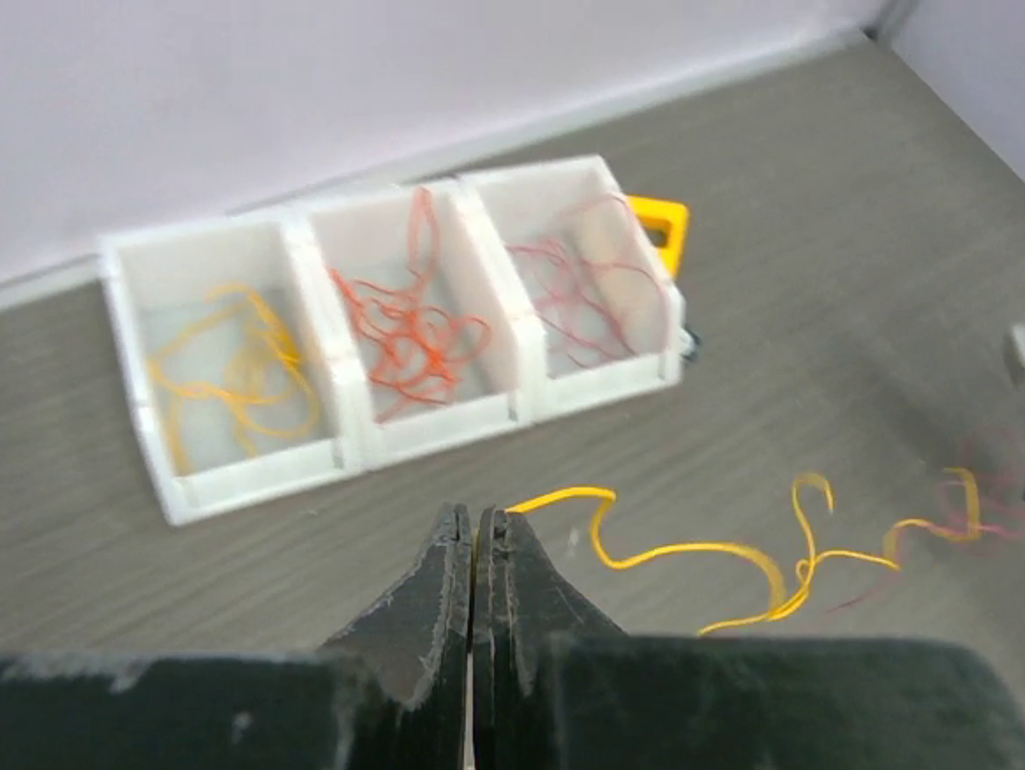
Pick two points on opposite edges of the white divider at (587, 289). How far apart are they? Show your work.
Real size ≈ 18.6 cm
Edges: (547, 163), (622, 398)
Apparent size = √((622 - 547)² + (398 - 163)²) = 247 px
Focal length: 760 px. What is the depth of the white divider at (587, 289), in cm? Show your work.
Depth = focal length × real size / apparent size = 760 × 18.6 / 247 = 57.2 cm
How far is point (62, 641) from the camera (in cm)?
43.9
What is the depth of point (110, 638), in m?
0.445
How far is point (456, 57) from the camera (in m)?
0.605
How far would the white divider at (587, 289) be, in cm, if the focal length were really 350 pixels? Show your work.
Depth = focal length × real size / apparent size = 350 × 18.6 / 247 = 26.4 cm
